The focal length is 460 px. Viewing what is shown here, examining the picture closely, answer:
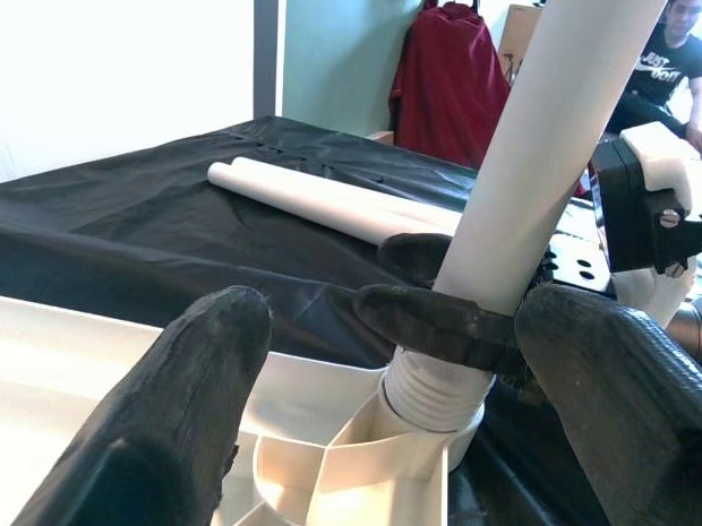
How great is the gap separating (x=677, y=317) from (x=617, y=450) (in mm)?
161

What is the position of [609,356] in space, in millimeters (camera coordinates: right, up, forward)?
(41, -15, 71)

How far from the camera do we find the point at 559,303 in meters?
0.087

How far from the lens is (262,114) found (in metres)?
0.826

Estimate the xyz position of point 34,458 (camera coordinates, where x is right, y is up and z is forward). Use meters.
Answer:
(-0.126, -0.078, 0.185)

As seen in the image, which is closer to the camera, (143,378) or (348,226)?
(143,378)

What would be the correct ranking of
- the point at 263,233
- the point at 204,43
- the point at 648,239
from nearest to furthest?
the point at 648,239, the point at 263,233, the point at 204,43

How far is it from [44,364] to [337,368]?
143 millimetres

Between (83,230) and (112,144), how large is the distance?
0.246 meters

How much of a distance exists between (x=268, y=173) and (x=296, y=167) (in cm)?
10.9

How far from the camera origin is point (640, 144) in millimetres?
163

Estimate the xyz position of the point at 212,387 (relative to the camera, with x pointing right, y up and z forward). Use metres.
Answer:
(-0.021, -0.019, 0.071)

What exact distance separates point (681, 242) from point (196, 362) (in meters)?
0.163

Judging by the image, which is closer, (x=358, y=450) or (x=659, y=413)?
(x=659, y=413)

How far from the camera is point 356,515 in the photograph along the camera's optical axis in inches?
7.88

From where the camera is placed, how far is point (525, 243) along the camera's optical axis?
0.184 m

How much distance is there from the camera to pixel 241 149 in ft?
2.037

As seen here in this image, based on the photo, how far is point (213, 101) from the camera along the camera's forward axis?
0.716m

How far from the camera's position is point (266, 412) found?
0.237m

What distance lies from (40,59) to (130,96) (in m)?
0.110

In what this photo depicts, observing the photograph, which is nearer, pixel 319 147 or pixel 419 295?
pixel 419 295

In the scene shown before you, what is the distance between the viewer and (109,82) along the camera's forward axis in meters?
0.528

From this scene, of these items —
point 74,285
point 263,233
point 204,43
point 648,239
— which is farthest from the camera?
point 204,43
